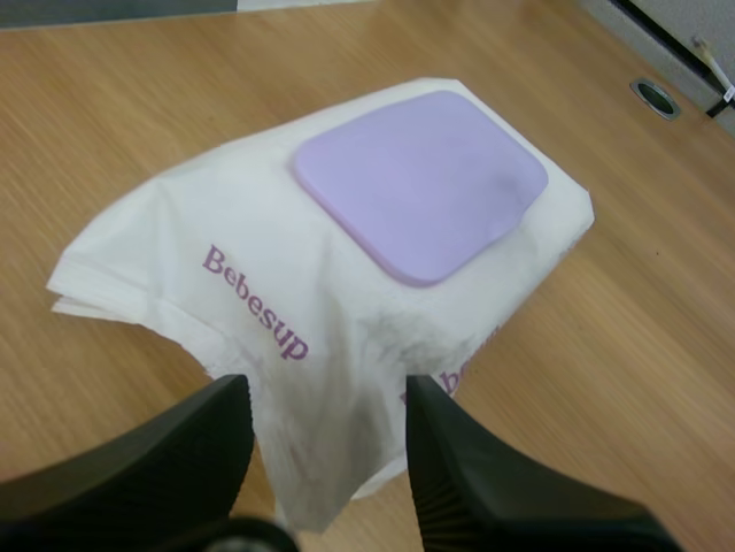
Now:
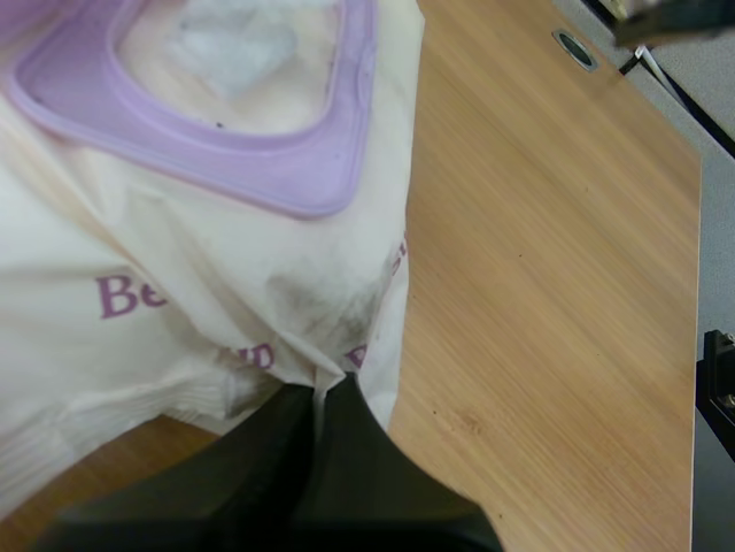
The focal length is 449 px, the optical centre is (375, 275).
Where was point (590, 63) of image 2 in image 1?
[672, 111]
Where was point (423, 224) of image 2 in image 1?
hidden
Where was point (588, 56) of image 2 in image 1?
[670, 104]
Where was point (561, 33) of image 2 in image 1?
[639, 83]
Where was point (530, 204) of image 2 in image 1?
[593, 273]
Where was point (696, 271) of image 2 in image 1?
out of view
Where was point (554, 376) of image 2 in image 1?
[607, 446]
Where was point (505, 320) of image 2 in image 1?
[561, 390]
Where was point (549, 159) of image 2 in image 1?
[617, 224]
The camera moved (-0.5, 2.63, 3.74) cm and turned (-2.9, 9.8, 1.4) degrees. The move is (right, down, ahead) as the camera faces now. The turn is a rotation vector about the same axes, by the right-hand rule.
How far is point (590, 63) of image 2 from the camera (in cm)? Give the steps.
In image 1: (672, 111)
Lens distortion: small
With the camera's turn undone = (672, 111) rotated by (2.9, -9.8, -1.4) degrees = (572, 95)
Parallax in y = 95 - 63 = 32 px
Pixels from centre = 95 - 275 = -180 px
Depth = (focal length * move down - pixels from centre * move ahead) / parallax = (449 * 2.63 - (-180) * 3.74) / 32 = (1180.87 - (-673.2)) / 32 = 1854.07 / 32 = 57.9 cm
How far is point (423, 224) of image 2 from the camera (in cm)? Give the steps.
In image 1: hidden, so can't triangulate
Estimated depth ≈ 22.5 cm
